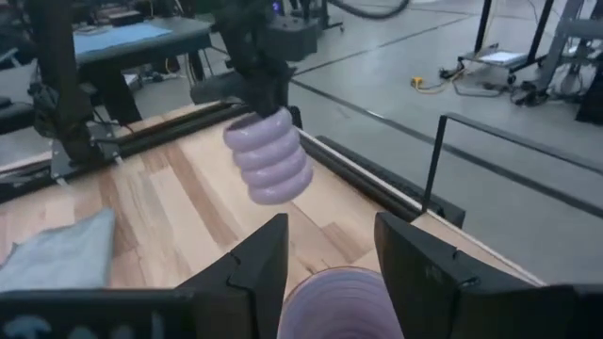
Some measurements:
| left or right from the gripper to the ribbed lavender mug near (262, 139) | Left |
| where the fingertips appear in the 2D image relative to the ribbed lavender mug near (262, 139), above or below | Below |
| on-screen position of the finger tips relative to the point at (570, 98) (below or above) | Below |
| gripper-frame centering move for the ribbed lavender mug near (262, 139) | 0.054 metres to the left, 0.028 metres down |
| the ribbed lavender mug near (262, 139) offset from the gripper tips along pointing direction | 0.224 metres |
